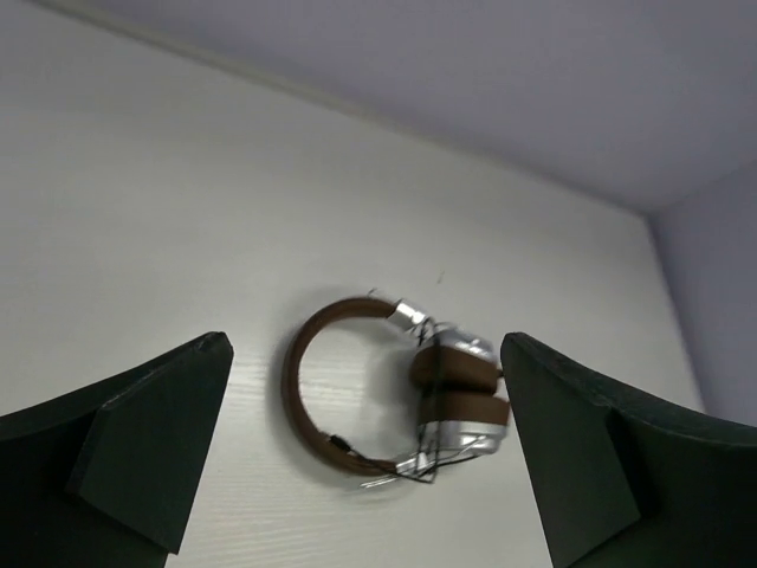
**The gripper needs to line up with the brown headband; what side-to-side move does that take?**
Left 0.023 metres.

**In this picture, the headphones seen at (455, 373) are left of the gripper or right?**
Right.

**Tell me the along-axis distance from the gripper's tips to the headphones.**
0.106 metres.

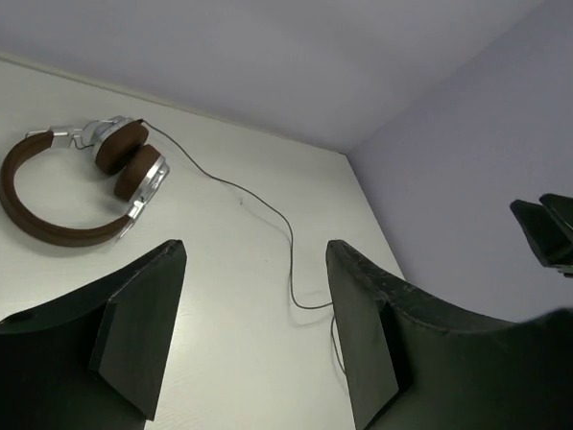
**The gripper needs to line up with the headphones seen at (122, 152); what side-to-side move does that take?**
Left 0.176 metres.

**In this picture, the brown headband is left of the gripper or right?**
Left.

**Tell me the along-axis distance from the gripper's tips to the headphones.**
0.265 metres.

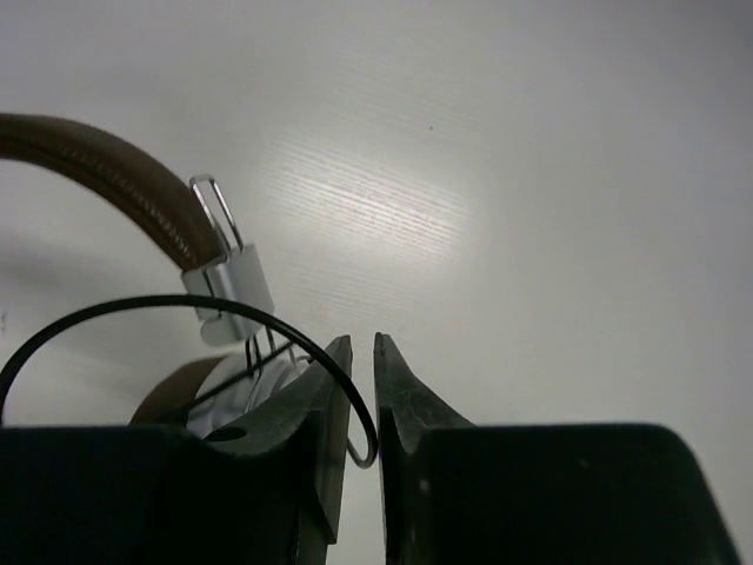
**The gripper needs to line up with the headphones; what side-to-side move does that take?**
Left 0.060 metres.

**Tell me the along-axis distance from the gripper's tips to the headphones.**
0.032 metres.

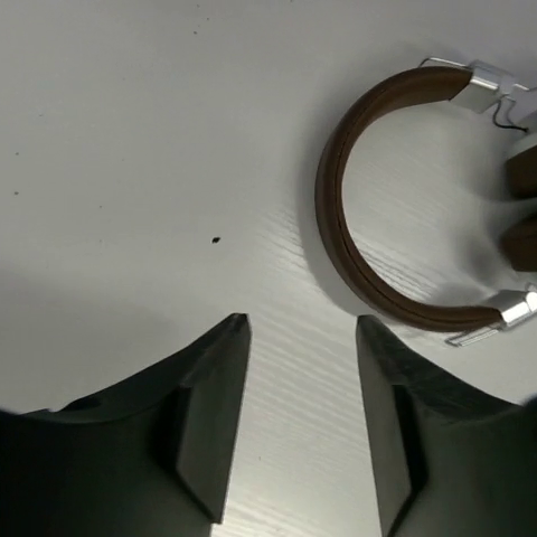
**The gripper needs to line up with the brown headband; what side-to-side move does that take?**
Right 0.064 metres.

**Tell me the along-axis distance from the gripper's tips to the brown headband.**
0.147 metres.

